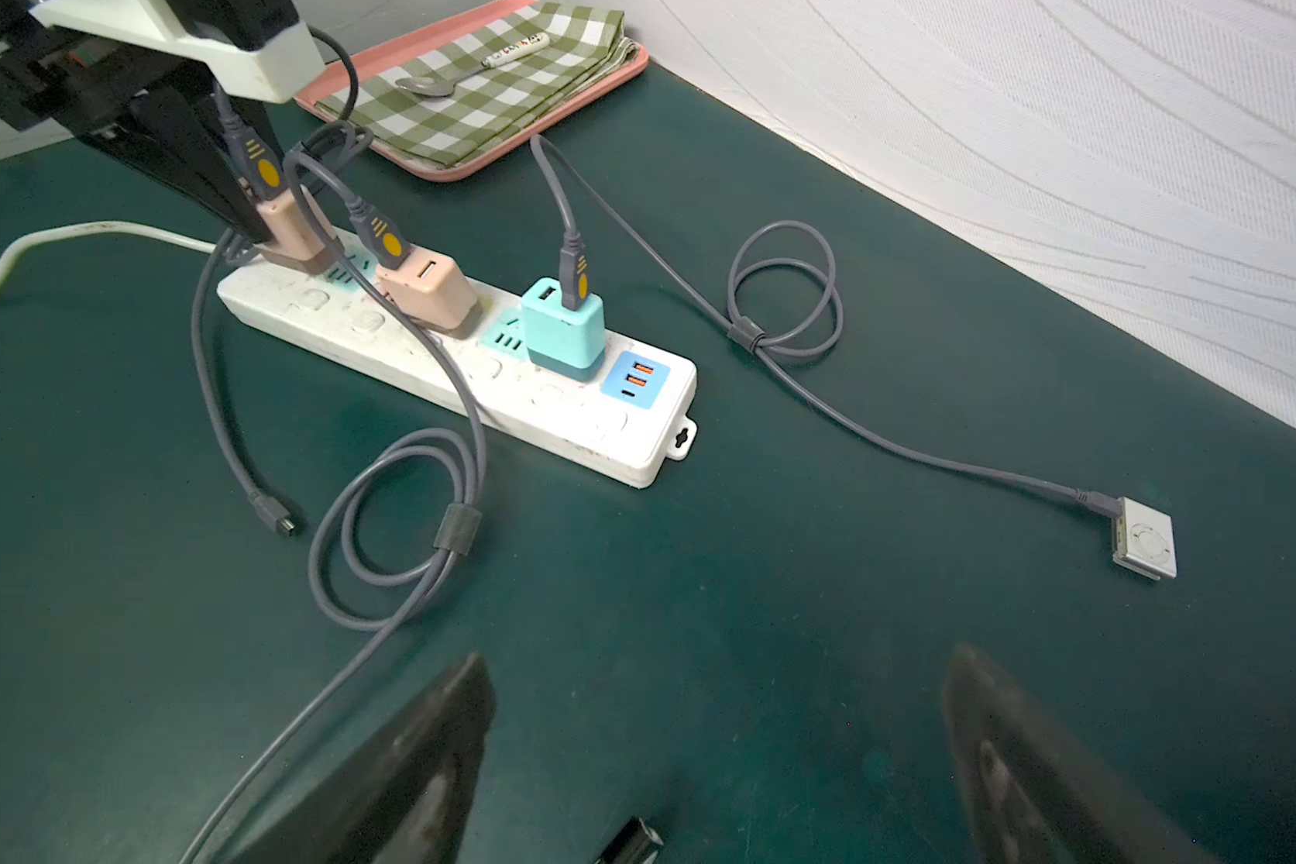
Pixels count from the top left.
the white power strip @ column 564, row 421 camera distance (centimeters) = 30.8
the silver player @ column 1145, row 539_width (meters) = 0.037
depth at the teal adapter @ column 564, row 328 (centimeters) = 29.4
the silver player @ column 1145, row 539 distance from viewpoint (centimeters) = 31.9
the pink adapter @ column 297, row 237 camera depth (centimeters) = 30.4
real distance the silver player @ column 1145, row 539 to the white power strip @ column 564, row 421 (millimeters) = 358
